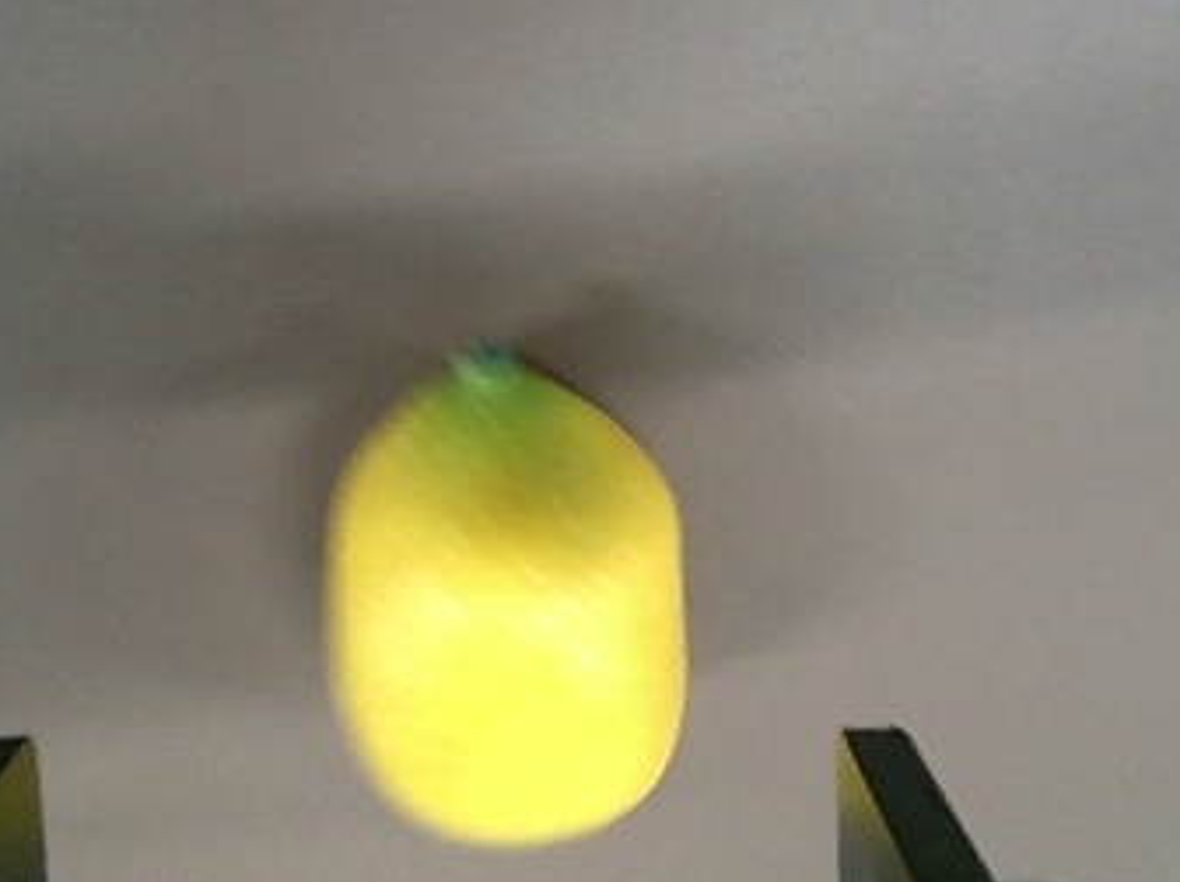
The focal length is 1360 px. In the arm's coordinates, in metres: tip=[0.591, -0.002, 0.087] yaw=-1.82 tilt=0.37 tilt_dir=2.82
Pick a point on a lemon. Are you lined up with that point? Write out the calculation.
Lemon: at (505, 530)
Where the gripper would land: (471, 471)
Offset right in the image: about 0.006 m
Offset up in the image: about -0.006 m
Image right, in the arm's axes = (cos(yaw), sin(yaw)) = (cos(-1.82), sin(-1.82)) = (-0.247, -0.969)
Image up, in the arm's axes = (-sin(yaw), cos(yaw)) = (0.969, -0.247)
Move = offset right * image right + offset up * image up = 0.006 * (-0.247, -0.969) + (-0.006) * (0.969, -0.247) = (-0.007, -0.004) m
Target = tip + move = (0.591, -0.002) + (-0.007, -0.004) = (0.584, -0.006) m
Length of the move = sqrt((-0.007)^2 + (-0.004)^2) = 0.008 m
Lined up (within 0.02 m)? 0.008 < 0.02, so yes
